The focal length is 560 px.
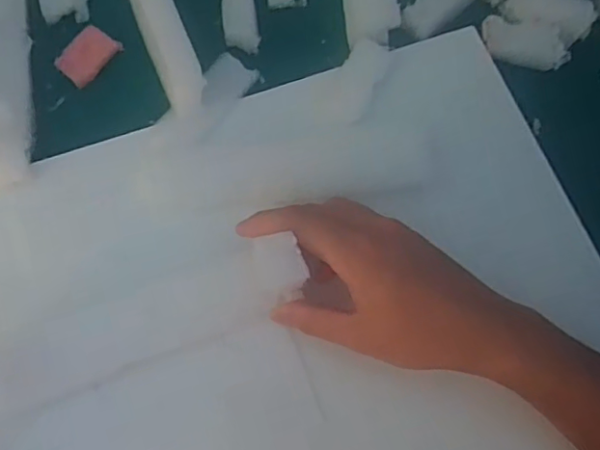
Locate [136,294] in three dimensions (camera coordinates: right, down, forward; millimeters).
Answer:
(-103, 44, 340)

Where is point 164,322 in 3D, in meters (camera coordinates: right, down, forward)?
(-0.084, 0.060, 0.335)

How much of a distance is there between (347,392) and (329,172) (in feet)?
0.466

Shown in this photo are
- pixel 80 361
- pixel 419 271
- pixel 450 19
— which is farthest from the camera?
pixel 450 19

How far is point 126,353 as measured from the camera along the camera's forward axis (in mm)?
328

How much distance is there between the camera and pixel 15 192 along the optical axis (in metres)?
0.347

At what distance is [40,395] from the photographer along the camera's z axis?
0.315 metres

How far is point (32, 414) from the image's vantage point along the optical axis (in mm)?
312

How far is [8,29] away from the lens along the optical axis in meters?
0.384

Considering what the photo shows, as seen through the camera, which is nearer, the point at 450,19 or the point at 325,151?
the point at 325,151

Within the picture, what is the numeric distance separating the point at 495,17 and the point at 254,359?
0.302 metres

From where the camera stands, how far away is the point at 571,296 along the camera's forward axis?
1.298 ft

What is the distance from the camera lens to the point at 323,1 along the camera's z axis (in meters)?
0.427

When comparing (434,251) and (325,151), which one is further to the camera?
(325,151)

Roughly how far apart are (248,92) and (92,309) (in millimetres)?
181

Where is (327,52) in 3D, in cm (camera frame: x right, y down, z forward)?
(1.8, -12.2, 41.1)

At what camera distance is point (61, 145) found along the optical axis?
36.4 centimetres

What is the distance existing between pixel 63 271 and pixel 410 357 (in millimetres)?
216

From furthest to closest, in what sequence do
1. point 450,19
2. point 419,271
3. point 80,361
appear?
point 450,19
point 80,361
point 419,271

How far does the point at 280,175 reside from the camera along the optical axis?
0.369 meters

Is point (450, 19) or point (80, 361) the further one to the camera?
point (450, 19)

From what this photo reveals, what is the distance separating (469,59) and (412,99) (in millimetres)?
57

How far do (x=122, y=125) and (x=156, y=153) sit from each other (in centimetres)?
3.3
